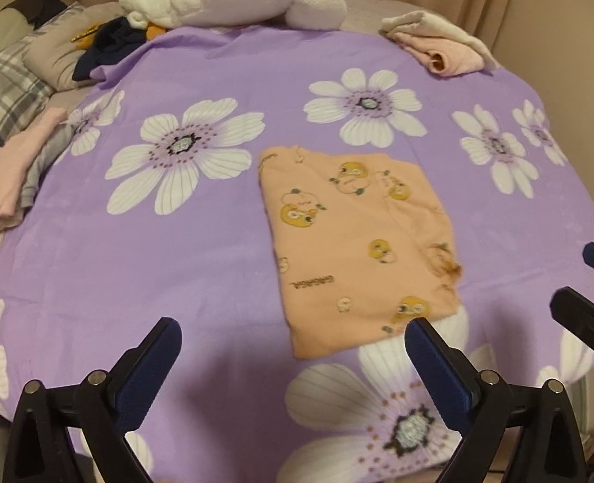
For this photo, is the point at (107, 428) or the purple floral sheet seen at (208, 248) closer to the camera? Tell me briefly. Write n/a for anything that's not in the picture.
Answer:
That's the point at (107, 428).
How far would I have to move to get from the point at (104, 351) to the point at (444, 380) in a straight line? Tell me briefly.
Answer:
That's roughly 28.8 cm.
Which lies at a shorter distance from the camera: the point at (322, 182) or the point at (203, 58)? Tell me briefly.
Answer:
The point at (322, 182) is closer to the camera.
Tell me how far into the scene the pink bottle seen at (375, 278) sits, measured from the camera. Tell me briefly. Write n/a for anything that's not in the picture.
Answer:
n/a
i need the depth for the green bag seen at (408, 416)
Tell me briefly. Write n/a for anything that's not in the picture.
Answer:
n/a
